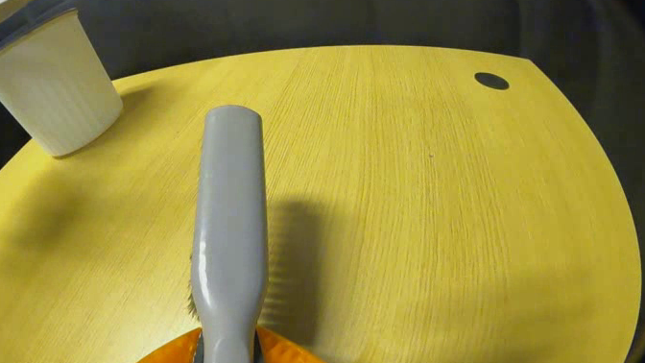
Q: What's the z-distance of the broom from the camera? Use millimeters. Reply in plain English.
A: Approximately 114 mm.
